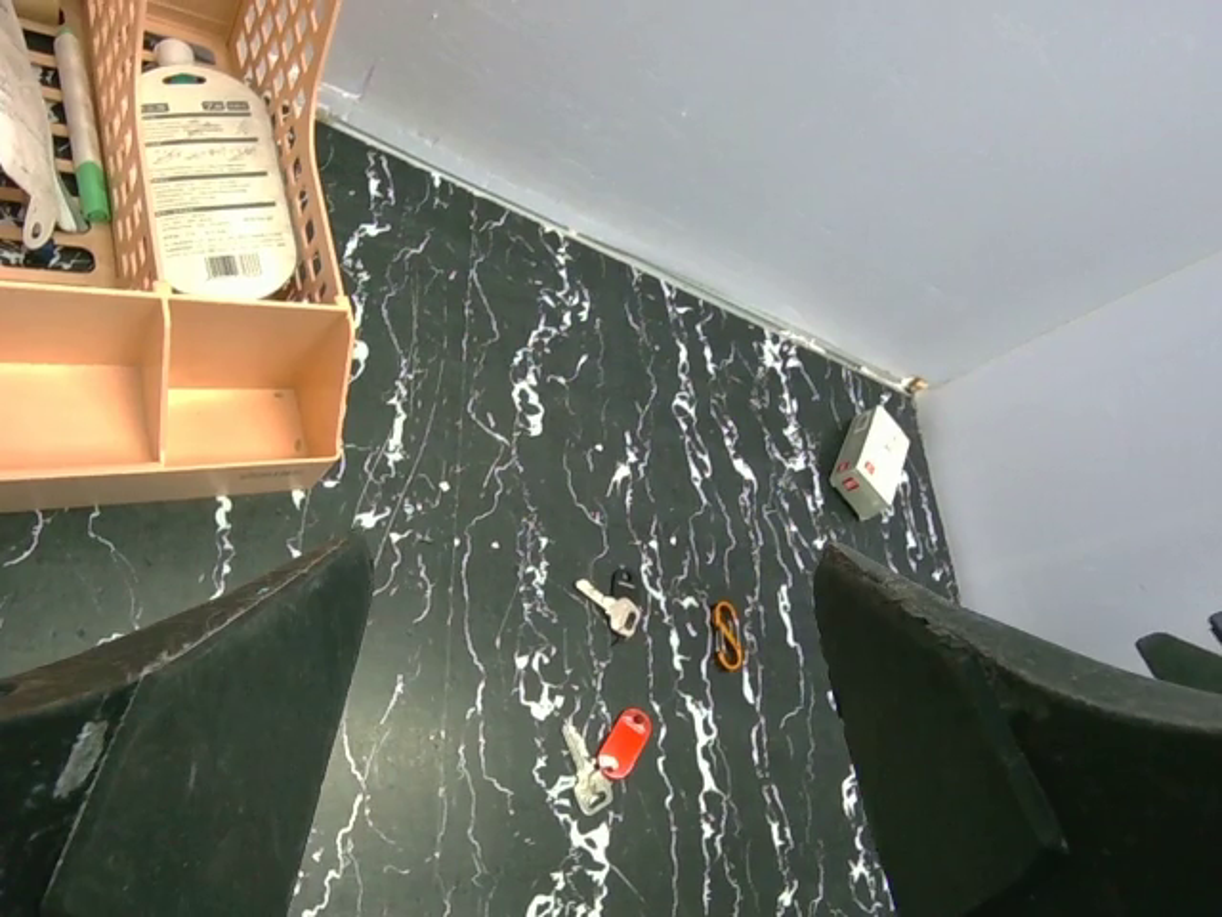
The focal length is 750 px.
Q: To find the small white box at [873, 461] in a copy of this photo rotated 180 degrees, should you look on the right or left?
A: left
Q: Sweeping your eyes across from the right edge, would the small white box at [873, 461] be seen after or before the midpoint?
A: before
